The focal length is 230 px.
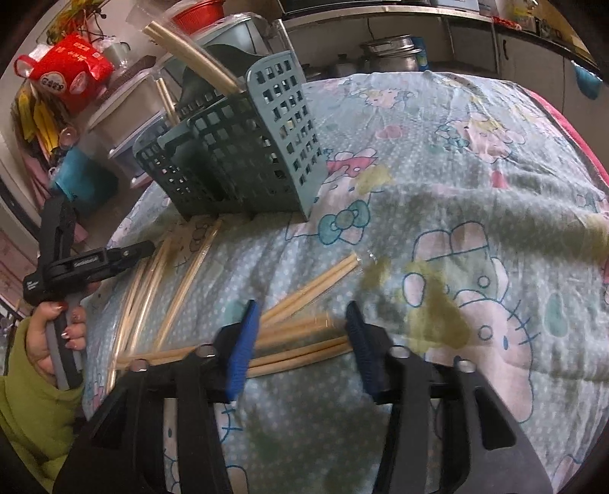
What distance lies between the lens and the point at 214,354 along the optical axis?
75 mm

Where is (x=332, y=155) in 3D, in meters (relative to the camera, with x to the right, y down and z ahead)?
(0.030, -0.096, 0.225)

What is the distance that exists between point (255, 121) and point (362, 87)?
0.346 metres

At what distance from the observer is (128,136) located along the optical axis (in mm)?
591

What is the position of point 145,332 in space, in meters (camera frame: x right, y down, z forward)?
(-0.143, 0.076, 0.169)

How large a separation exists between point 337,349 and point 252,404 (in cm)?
5.7

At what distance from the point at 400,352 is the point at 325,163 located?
182 millimetres

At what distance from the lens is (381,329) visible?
3.63 inches

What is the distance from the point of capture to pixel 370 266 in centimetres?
13.6

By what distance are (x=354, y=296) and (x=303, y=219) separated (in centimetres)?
7.7

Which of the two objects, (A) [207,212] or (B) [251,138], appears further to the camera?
(A) [207,212]

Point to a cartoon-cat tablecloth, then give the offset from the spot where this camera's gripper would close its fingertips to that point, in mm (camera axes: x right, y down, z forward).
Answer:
(476,160), offset (153, -116, 24)

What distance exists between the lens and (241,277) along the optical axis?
6.60 inches

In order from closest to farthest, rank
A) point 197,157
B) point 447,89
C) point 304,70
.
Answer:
point 197,157 < point 447,89 < point 304,70

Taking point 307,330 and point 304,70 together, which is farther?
point 304,70

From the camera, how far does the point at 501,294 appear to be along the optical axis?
0.093 m

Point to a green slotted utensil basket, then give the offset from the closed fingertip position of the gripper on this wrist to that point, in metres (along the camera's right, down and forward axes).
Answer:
(247, 152), offset (-0.039, -0.104, 0.020)

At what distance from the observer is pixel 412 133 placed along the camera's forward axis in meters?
0.205

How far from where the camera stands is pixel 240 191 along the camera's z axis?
0.189m
